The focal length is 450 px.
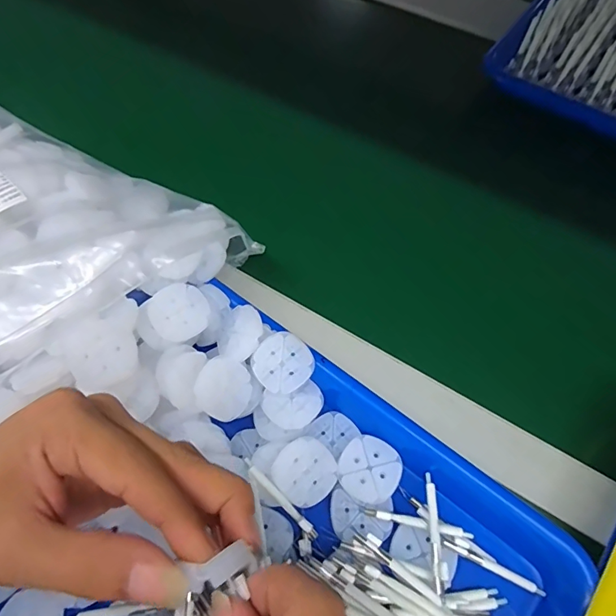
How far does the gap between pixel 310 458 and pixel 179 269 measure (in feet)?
0.464

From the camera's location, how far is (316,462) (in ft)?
0.878

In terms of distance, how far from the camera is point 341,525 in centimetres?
26.2

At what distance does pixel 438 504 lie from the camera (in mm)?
258

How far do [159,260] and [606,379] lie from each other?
0.377 meters

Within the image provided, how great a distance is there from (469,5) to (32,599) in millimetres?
768

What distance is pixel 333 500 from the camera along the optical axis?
10.54 inches

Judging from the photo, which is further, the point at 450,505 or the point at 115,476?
the point at 450,505

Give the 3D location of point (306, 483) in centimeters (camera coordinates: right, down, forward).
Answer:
(-0.1, 10.2, 26.3)

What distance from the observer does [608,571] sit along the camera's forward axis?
0.231 metres

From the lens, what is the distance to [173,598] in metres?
0.154

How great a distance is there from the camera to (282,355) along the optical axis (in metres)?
0.281

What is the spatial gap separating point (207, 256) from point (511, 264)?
0.319 metres

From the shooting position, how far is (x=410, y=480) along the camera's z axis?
272 mm

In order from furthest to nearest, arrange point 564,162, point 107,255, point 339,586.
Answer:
point 564,162, point 107,255, point 339,586

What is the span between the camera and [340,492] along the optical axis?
0.269m

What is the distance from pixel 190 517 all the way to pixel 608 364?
384mm

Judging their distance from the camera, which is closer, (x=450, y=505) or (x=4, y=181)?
(x=450, y=505)

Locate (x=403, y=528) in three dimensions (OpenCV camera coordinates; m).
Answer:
(0.055, 0.126, 0.260)

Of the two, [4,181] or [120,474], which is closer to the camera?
[120,474]

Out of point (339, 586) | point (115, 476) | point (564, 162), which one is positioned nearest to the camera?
point (115, 476)

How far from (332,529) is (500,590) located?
0.096 m

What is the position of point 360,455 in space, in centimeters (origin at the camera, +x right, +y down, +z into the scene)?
(3.1, 8.8, 27.1)
